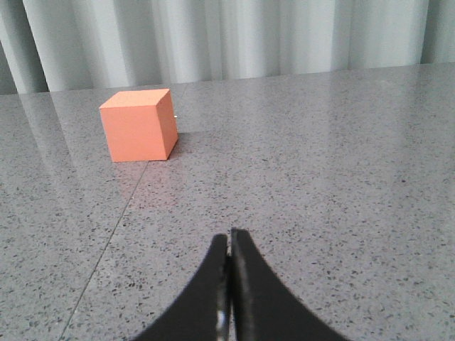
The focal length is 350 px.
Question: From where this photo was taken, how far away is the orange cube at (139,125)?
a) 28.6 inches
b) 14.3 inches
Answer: b

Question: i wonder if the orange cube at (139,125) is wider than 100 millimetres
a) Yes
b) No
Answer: b

